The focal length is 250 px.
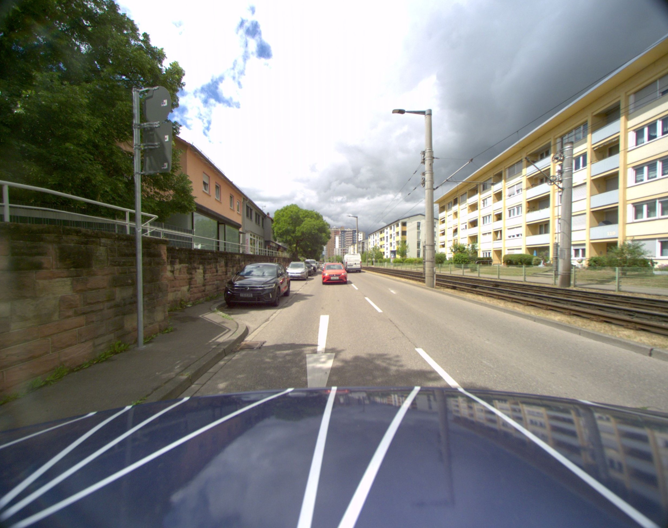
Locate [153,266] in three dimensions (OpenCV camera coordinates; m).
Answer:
(-3.40, 0.05, 4.66)

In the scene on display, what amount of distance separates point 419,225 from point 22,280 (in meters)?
75.8

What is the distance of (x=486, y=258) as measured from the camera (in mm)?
34687

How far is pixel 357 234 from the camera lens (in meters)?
44.5

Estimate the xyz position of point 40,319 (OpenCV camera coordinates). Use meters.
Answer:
(-3.36, 0.63, 2.83)

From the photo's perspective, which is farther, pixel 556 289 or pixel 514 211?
pixel 514 211

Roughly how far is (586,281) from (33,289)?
22856mm

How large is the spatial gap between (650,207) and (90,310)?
95.1ft

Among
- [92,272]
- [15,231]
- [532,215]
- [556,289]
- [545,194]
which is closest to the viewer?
[92,272]

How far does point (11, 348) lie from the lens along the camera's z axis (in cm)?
257

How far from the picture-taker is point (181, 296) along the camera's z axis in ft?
24.6

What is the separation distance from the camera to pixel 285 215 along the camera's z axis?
3194 centimetres

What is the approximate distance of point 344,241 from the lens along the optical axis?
250 feet

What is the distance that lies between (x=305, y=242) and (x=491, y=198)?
28.0 metres

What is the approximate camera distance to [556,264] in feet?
45.5

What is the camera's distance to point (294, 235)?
29.4 meters

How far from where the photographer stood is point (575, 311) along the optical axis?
8265mm

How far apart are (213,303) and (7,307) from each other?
6774 millimetres

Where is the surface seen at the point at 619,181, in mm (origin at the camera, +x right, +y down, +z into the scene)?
(21174, -6096, 18099)

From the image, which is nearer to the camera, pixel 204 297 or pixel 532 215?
pixel 204 297

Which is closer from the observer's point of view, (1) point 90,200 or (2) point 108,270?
(2) point 108,270

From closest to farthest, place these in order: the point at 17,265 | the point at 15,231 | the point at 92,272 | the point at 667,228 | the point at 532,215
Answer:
the point at 17,265, the point at 92,272, the point at 15,231, the point at 667,228, the point at 532,215

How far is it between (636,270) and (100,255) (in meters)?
24.7
